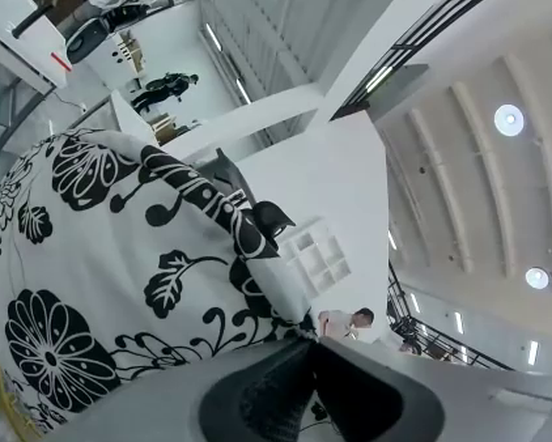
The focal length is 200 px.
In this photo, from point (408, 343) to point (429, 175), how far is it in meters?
5.601

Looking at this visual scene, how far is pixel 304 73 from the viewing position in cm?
262.8

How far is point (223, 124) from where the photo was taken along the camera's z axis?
1.955m

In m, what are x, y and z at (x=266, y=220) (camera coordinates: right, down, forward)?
(-0.054, -0.004, 1.072)

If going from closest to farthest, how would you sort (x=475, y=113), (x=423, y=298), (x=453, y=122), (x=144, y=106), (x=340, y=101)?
(x=340, y=101) < (x=475, y=113) < (x=453, y=122) < (x=144, y=106) < (x=423, y=298)

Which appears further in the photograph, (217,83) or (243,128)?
(217,83)

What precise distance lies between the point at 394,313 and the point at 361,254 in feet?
12.331

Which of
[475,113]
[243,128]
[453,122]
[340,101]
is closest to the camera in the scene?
[243,128]

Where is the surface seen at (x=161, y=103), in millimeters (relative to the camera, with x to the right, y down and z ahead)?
(-3293, -3315, 4993)

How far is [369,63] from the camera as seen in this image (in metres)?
1.677

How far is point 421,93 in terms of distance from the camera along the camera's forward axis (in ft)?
11.947

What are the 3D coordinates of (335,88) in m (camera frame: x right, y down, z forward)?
(0.626, -1.547, 2.003)

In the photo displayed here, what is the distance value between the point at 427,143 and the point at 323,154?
3925mm

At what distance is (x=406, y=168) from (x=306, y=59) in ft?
16.717

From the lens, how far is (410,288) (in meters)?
6.533

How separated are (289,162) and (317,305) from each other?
227.2cm

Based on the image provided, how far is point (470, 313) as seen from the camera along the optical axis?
3.903 meters

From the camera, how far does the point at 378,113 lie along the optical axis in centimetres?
472.8

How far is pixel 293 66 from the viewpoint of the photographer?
8.596ft

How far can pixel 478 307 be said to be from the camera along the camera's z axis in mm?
3669

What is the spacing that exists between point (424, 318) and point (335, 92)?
26.581 ft

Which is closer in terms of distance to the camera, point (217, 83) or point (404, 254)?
point (217, 83)

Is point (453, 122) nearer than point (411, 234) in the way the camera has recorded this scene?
Yes
